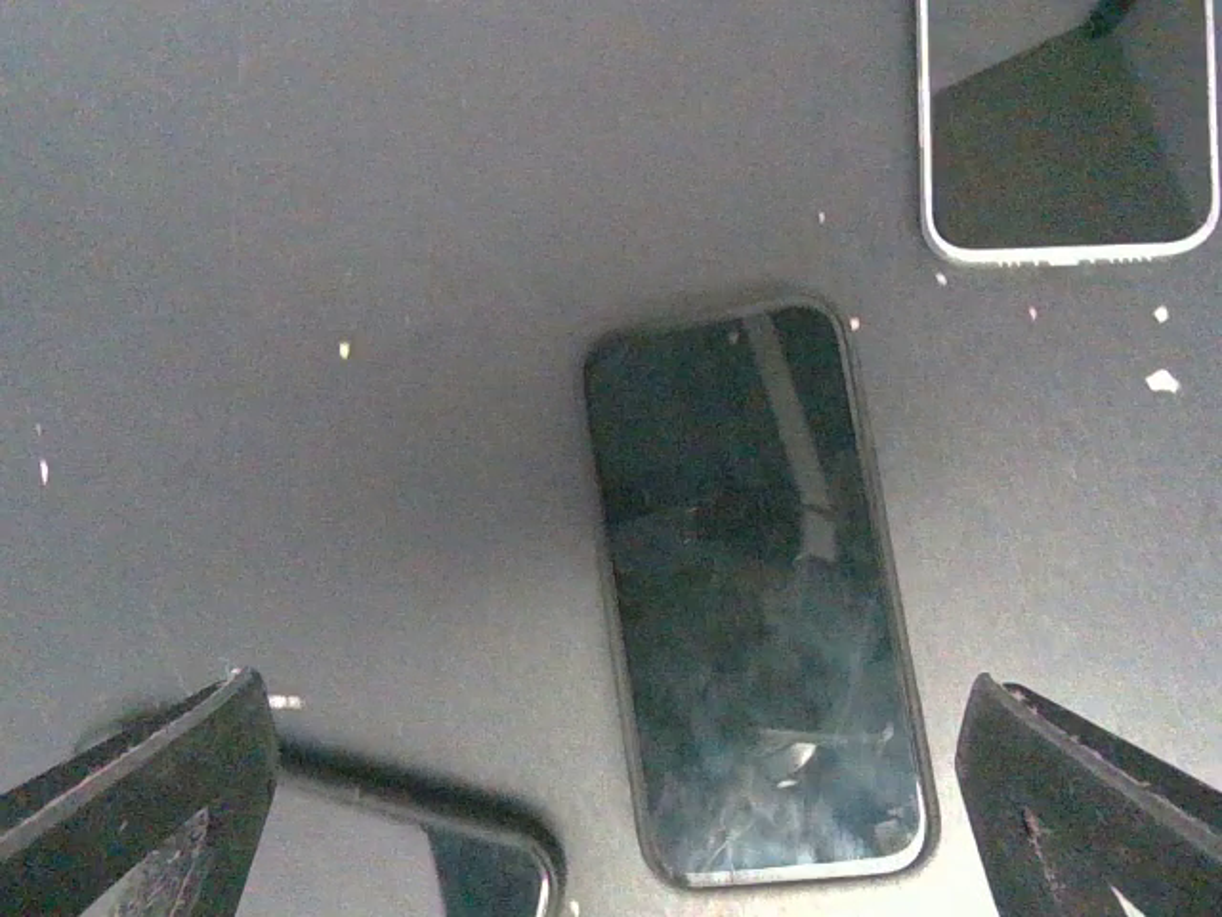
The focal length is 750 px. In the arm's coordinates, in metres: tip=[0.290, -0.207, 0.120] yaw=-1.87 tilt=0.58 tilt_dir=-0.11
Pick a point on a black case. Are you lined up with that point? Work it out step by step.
Black case: pixel (755, 595)
Spot straight below the gripper: (672, 634)
Gap right in the image ~ 0.023 m
Gap up in the image ~ 0.011 m
Image right, in the arm's axes = (cos(yaw), sin(yaw)) = (cos(-1.87), sin(-1.87)) = (-0.295, -0.956)
Image up, in the arm's axes = (-sin(yaw), cos(yaw)) = (0.956, -0.295)
Move = gap right * image right + gap up * image up = 0.023 * (-0.295, -0.956) + 0.011 * (0.956, -0.295) = (0.004, -0.025) m
Target = tip + move = (0.290, -0.207) + (0.004, -0.025) = (0.294, -0.232) m
Length of the move = sqrt(0.004**2 + (-0.025)**2) = 0.025 m
Lined up (within 0.02 m)? 0.025 >= 0.02, so no
